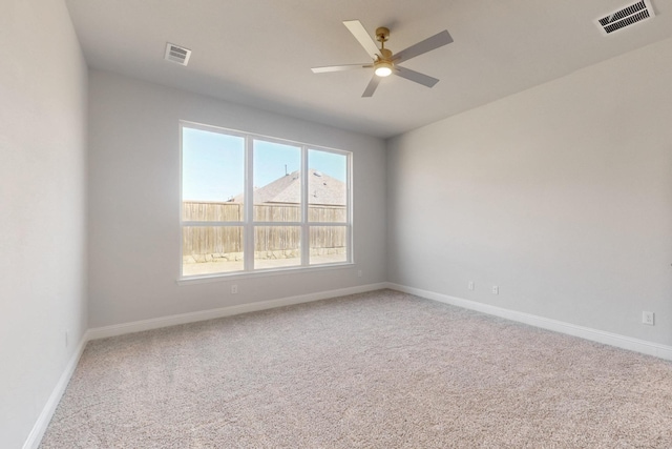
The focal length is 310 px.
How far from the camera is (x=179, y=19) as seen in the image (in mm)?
2453

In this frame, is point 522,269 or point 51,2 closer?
point 51,2

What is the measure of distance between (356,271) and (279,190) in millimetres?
1925

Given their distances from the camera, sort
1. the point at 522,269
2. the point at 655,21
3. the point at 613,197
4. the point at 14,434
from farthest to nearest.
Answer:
the point at 522,269, the point at 613,197, the point at 655,21, the point at 14,434

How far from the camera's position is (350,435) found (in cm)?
174

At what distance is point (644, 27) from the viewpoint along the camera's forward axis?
2.54 meters

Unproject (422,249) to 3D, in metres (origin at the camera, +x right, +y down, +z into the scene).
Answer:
(1.42, 0.41, 5.05)

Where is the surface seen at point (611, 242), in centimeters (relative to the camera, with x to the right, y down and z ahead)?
(274, 18, 305)

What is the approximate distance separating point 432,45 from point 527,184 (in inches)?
93.5

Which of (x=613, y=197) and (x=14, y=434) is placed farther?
(x=613, y=197)

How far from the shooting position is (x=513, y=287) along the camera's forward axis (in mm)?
3859

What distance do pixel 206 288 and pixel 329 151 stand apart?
9.33 feet

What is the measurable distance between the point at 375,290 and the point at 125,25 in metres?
4.74

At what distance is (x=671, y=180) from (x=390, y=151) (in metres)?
3.67

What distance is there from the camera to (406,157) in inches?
210

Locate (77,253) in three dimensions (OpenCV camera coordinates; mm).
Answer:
(-2303, 262, 2738)

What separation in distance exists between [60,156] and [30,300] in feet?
3.67

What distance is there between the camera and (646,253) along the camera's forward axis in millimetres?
2857

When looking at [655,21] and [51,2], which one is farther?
[655,21]

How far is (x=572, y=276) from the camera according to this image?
10.9 ft

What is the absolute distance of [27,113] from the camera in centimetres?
163

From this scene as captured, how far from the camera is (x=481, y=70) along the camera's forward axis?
322 cm

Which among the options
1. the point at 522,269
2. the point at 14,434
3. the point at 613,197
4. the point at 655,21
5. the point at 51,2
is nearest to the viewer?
the point at 14,434
